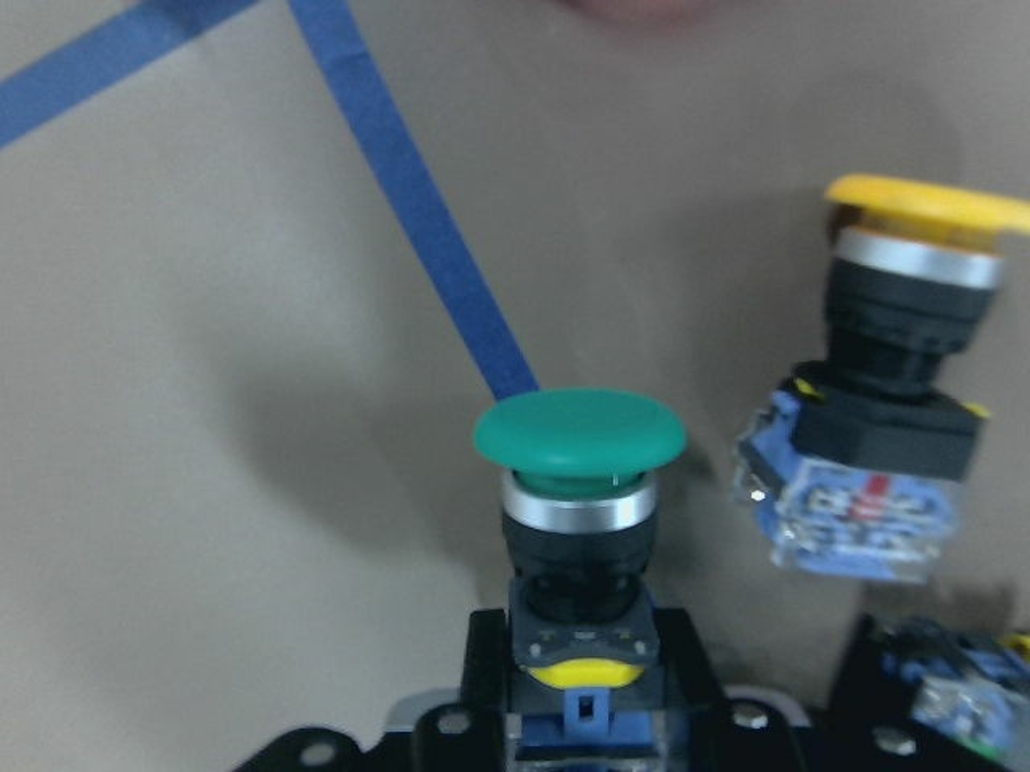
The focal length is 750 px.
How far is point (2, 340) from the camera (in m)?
0.18
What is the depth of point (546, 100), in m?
0.17
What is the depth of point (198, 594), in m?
0.20
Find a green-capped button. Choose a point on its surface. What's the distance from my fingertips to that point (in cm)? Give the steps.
Where the fingertips would meet: at (577, 656), depth ≈ 16.0 cm
Green-capped button: at (573, 443), depth ≈ 13.5 cm
Ahead = object depth - fingertip depth = 13.5 - 16.0 = -2.5 cm
Right of the fingertips ≈ -0.3 cm
Down from the fingertips ≈ -4.8 cm
Total distance = √(ahead² + right² + down²) = √((-2.5)² + (-0.3)² + (-4.8)²) = 5.4 cm
